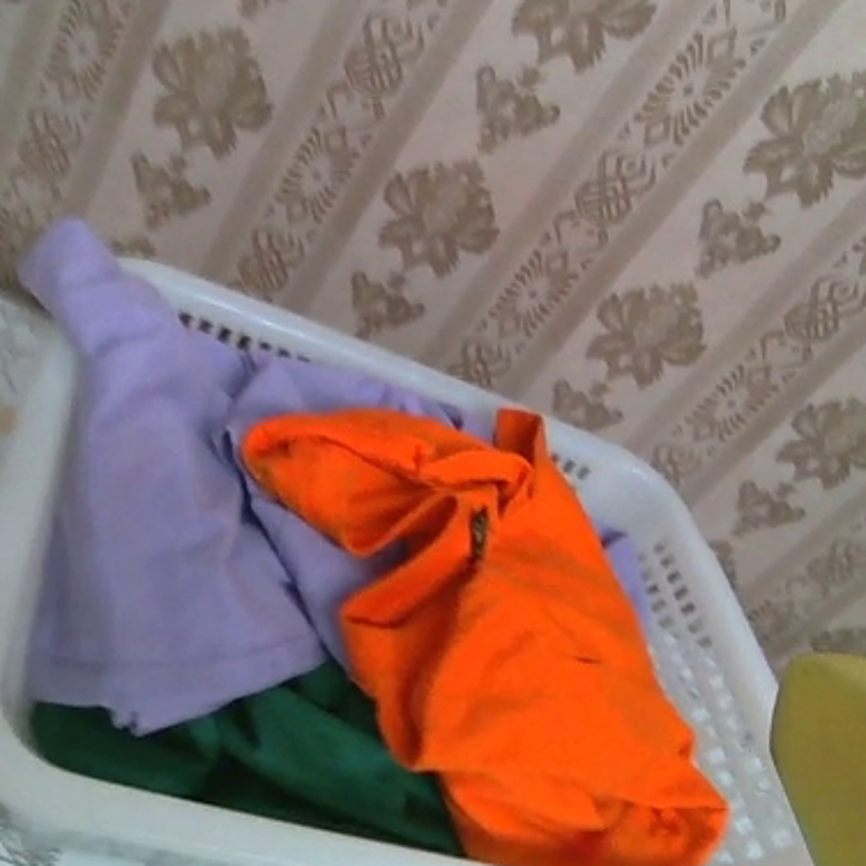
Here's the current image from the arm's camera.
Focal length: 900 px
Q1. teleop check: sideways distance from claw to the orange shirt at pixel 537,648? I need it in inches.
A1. Looks like 3.1 inches right.

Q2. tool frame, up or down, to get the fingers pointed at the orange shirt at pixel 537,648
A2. The gripper should go down.

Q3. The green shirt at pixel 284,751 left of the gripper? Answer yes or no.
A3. yes

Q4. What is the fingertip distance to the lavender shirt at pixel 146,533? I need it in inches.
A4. I estimate 9.3 inches.

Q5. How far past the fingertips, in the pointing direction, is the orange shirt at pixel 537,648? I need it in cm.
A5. Around 17.9 centimetres forward.

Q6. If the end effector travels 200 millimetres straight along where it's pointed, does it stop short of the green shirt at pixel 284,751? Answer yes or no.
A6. no

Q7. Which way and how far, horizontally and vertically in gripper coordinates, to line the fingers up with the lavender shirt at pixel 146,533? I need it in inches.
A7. Go 2.5 inches left and 4.7 inches down.

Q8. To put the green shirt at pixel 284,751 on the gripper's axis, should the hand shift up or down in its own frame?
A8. It's down.

